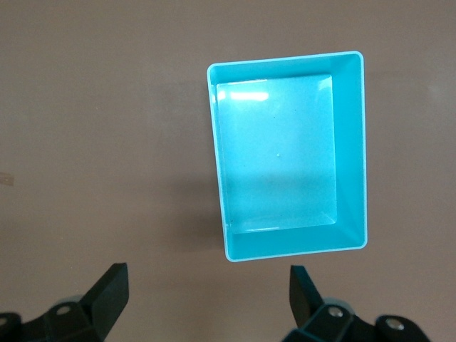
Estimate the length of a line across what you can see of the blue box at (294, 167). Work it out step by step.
Real size ≈ 31.7 cm
Opposite edges: (284, 58), (302, 253)
Apparent size = √((302 − 284)² + (253 − 58)²) = 196 px
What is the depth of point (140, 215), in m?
0.546
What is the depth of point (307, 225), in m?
0.555
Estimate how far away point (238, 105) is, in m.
0.522
